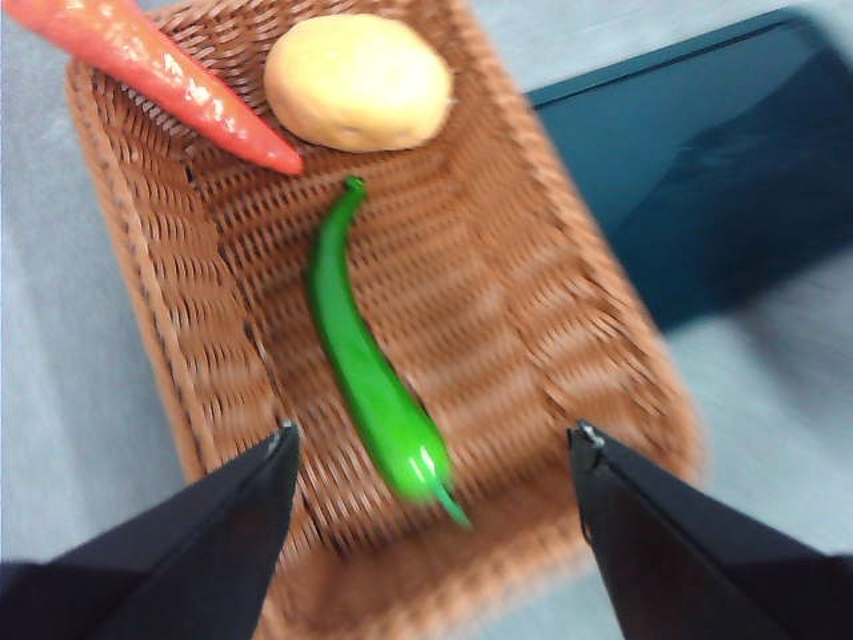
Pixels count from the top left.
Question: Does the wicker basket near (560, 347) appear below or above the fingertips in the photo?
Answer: Above.

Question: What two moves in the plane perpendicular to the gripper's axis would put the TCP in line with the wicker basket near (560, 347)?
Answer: Right by 6.0cm, down by 4.3cm.

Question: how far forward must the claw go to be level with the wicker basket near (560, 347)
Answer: 15.6cm.

